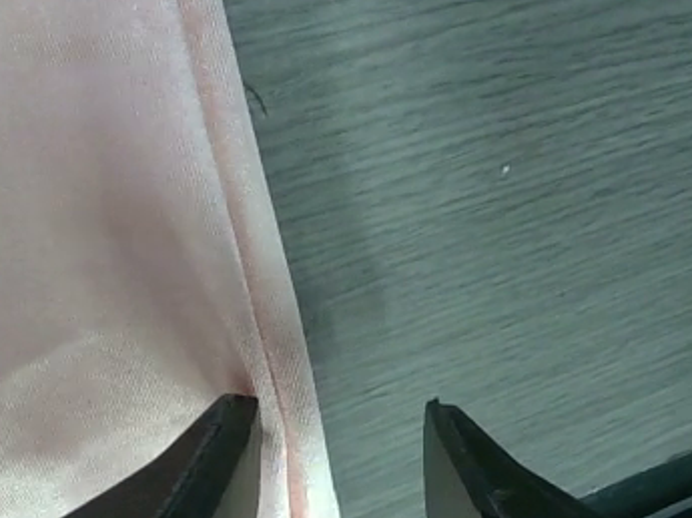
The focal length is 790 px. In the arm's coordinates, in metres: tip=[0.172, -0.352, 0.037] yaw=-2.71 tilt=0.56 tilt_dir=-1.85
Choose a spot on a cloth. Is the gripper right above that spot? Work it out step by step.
Cloth: at (1, 268)
Where the gripper would land: (304, 375)
Gap right in the image ≈ -0.053 m
Gap up in the image ≈ 0.031 m
Image right, in the arm's axes = (cos(yaw), sin(yaw)) = (cos(-2.71), sin(-2.71)) = (-0.908, -0.418)
Image up, in the arm's axes = (-sin(yaw), cos(yaw)) = (0.418, -0.908)
Move = gap right · image right + gap up · image up = -0.053 · (-0.908, -0.418) + 0.031 · (0.418, -0.908) = (0.061, -0.006) m
Goal = tip + move = (0.172, -0.352) + (0.061, -0.006) = (0.233, -0.358) m
Distance to move = √(0.061² + (-0.006)²) = 0.061 m
Lined up (within 0.02 m)? 0.061 ≥ 0.02, so no
